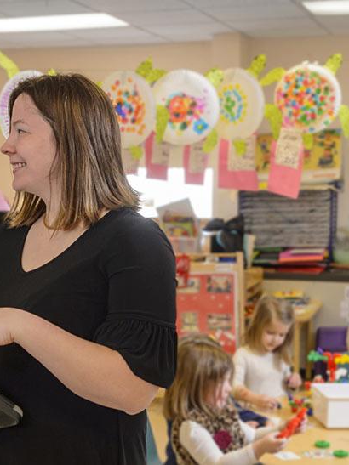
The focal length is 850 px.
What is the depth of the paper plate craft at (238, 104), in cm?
382.6
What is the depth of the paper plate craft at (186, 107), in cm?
369.7
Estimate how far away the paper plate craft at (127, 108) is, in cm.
358.8
